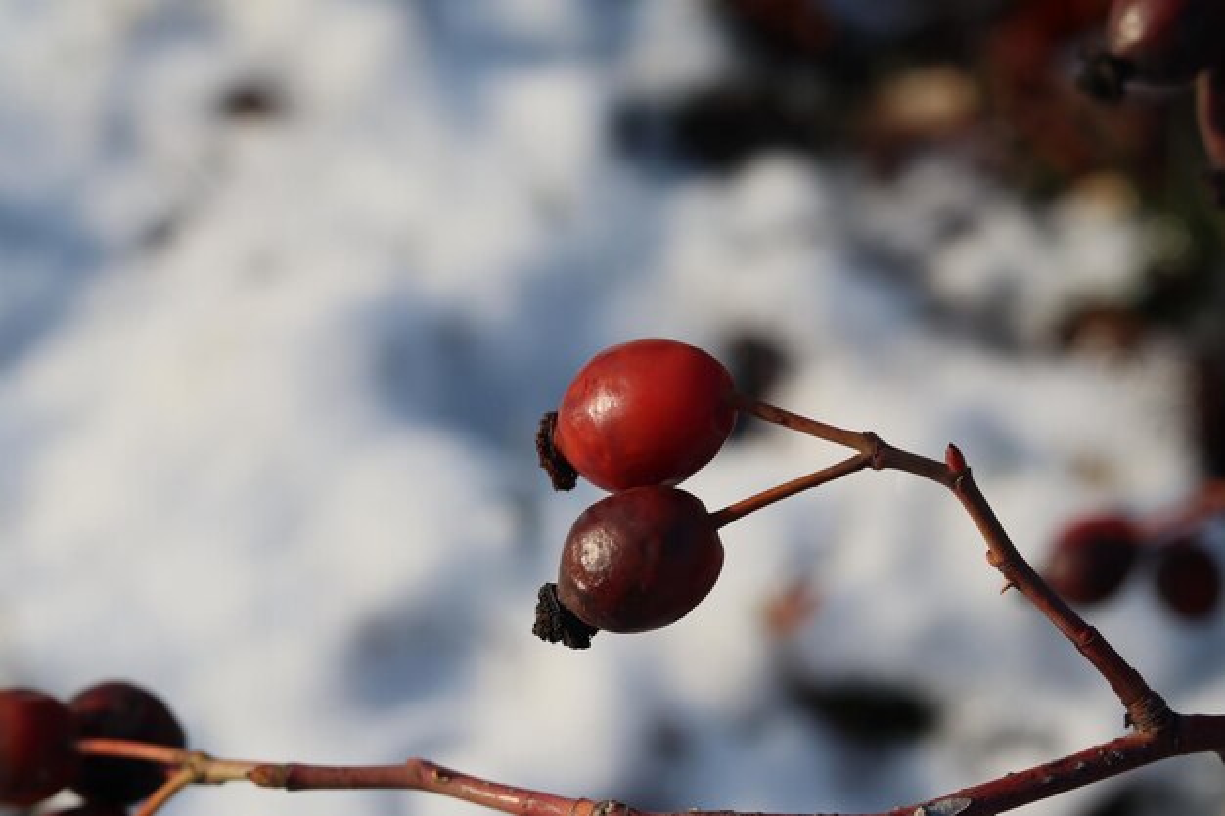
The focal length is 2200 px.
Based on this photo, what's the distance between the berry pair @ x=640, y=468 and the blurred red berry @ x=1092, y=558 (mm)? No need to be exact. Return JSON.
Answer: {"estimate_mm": 89}
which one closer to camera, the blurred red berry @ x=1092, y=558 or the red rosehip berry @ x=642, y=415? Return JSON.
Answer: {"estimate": "red rosehip berry"}
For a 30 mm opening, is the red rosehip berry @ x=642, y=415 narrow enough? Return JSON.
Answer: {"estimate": true}
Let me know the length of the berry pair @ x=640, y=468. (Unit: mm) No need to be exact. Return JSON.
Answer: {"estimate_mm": 26}
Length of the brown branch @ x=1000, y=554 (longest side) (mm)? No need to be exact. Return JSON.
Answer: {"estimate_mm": 45}
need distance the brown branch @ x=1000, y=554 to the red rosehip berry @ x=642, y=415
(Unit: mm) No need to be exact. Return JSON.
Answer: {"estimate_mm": 33}
